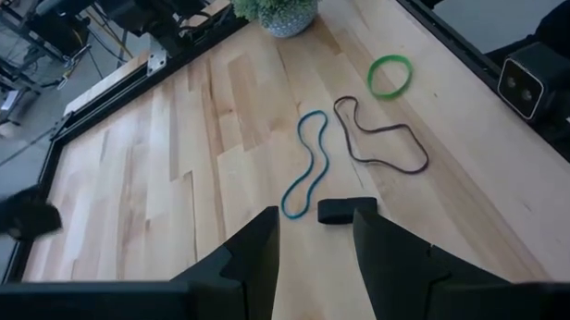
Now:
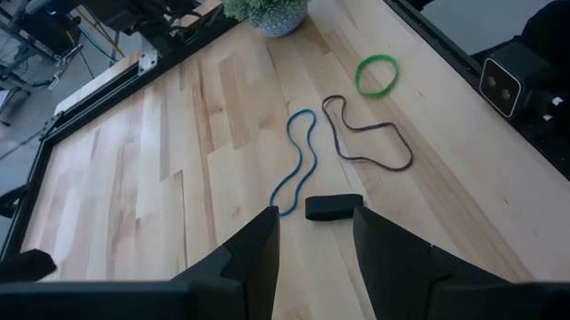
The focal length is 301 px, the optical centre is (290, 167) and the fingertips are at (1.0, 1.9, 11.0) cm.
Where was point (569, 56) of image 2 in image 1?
out of view
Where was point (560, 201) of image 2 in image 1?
out of view
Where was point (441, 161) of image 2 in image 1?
[458, 164]
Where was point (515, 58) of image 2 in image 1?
[537, 59]
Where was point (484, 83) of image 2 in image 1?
[503, 84]
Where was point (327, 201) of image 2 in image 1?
[340, 204]
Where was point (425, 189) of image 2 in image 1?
[440, 192]
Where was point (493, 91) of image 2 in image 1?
[513, 92]
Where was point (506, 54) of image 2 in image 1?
[527, 54]
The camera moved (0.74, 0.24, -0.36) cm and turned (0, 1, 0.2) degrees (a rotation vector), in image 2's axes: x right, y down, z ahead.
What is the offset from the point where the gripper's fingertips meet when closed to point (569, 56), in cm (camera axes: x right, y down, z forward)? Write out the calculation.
In image 1: out of view, so can't triangulate
Estimated depth ≈ 23.6 cm
Right of the camera ≈ 22.2 cm
Down from the camera ≈ -8.8 cm
From the fingertips = (right, down, depth) - fingertips = (22.2, -8.8, 23.6) - (1.0, 1.9, 11.0) = (21.2, -10.7, 12.6) cm
If I closed now, would that point be between the fingertips? no
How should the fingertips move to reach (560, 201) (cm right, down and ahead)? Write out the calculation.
In image 1: out of view, so can't triangulate
Estimated depth ≈ 22.4 cm
Right of the camera ≈ 20.4 cm
Down from the camera ≈ 2.5 cm
From the fingertips = (right, down, depth) - fingertips = (20.4, 2.5, 22.4) - (1.0, 1.9, 11.0) = (19.4, 0.6, 11.4) cm
If I closed now, would that point be between the fingertips? no
